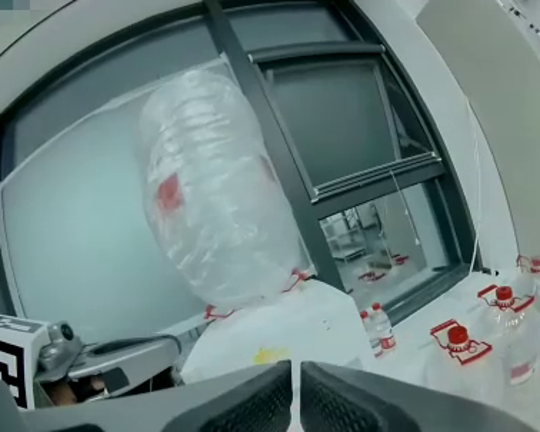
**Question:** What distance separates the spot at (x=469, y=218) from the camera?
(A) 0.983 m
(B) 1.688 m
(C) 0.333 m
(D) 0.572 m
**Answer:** (A) 0.983 m

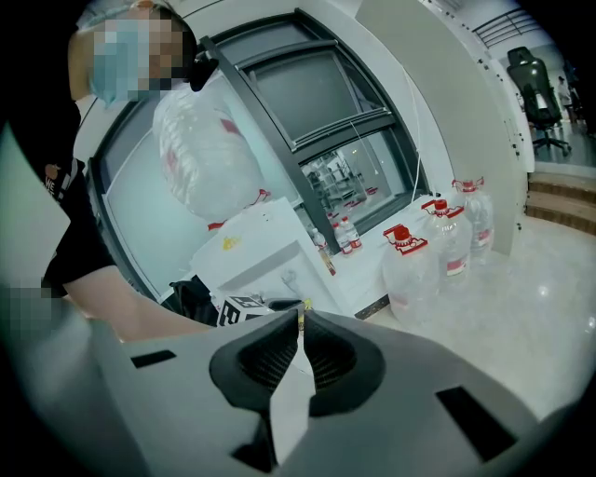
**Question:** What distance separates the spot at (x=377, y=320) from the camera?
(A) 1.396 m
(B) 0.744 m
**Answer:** (B) 0.744 m

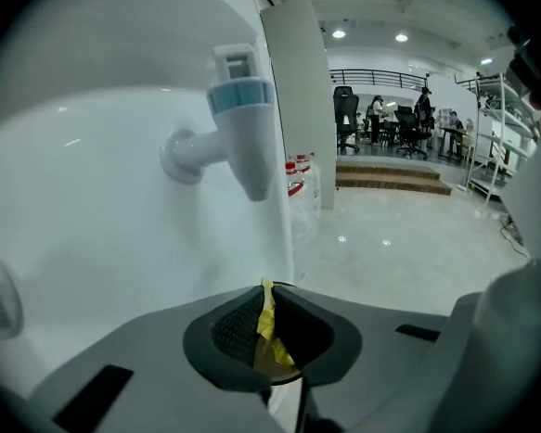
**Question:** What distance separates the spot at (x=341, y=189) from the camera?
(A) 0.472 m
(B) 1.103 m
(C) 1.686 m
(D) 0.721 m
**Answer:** (C) 1.686 m

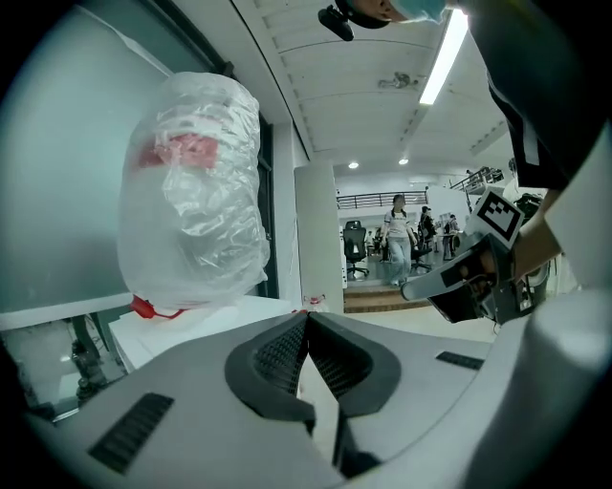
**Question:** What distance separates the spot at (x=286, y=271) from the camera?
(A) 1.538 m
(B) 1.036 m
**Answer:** (A) 1.538 m

